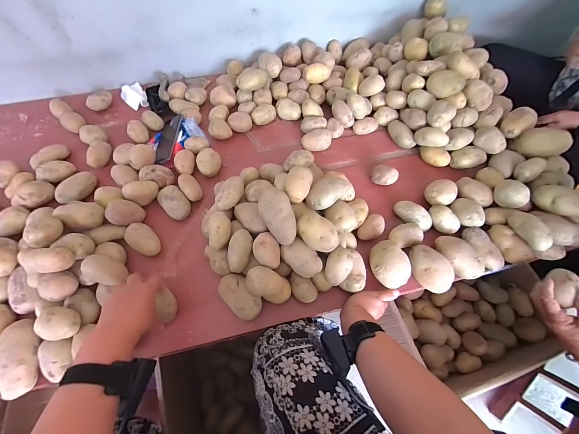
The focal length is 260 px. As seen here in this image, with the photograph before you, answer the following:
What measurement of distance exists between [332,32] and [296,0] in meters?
0.16

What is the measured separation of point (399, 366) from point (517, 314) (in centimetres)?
59.8

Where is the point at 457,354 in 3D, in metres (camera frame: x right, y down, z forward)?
(0.452, 0.370, 0.709)

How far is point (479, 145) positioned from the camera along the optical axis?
0.66 m

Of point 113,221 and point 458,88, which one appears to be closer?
point 113,221

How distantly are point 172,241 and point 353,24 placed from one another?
0.83 m

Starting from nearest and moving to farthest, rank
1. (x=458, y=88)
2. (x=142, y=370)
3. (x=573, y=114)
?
(x=142, y=370) → (x=458, y=88) → (x=573, y=114)

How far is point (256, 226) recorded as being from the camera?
0.52 meters

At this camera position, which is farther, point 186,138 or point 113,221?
point 186,138

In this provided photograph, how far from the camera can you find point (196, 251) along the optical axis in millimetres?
578

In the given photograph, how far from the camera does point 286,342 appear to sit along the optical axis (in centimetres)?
45.1

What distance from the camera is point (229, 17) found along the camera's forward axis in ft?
2.34

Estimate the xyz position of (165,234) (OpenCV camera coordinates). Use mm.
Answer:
(-281, 40, 597)

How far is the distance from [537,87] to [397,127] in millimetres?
627

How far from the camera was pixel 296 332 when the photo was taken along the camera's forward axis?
47.5 centimetres

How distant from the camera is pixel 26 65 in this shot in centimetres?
70.4

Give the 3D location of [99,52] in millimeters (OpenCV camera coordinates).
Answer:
(-512, -443, 710)

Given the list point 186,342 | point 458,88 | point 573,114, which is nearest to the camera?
point 186,342

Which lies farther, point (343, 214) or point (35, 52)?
point (35, 52)

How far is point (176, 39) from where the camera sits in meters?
0.73

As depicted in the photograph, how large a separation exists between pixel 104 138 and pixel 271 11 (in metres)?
0.56

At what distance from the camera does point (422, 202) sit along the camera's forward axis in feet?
2.02

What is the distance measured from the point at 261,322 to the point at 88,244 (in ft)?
1.22
